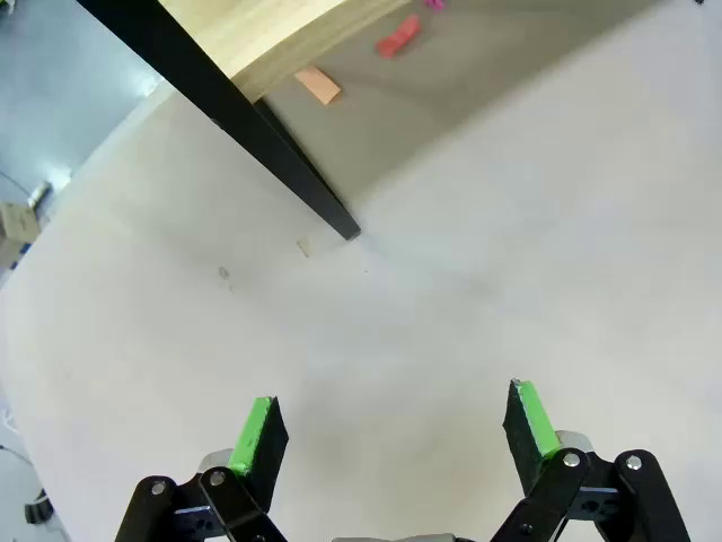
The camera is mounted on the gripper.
From the camera, how far is pixel (223, 370)?
A) 502 millimetres
B) 255 millimetres
C) 129 millimetres
D) 66 millimetres
B) 255 millimetres
Give me the range from the camera to pixel (339, 114).
A) 776 millimetres
B) 542 millimetres
C) 379 millimetres
D) 265 millimetres
D) 265 millimetres
How far is it from pixel (223, 370) over to pixel (90, 283)?
A) 327 millimetres
B) 152 millimetres
B) 152 millimetres
Distance to pixel (106, 77) exceeds distance to pixel (165, 49) by how much?
A) 813 millimetres
B) 1396 millimetres
C) 474 millimetres
B) 1396 millimetres
Can you tell how far pixel (90, 283) is from the camera?
A) 420 millimetres
B) 200 millimetres
C) 290 millimetres
C) 290 millimetres
I'd like to know which is nearer the camera: pixel (484, 439) or pixel (307, 36).
A) pixel (484, 439)
B) pixel (307, 36)
B) pixel (307, 36)
Give the 3D distance separating pixel (106, 77) and pixel (165, 49).
A) 6444 millimetres
B) 2012 millimetres
C) 11533 millimetres
D) 3600 millimetres
B) 2012 millimetres
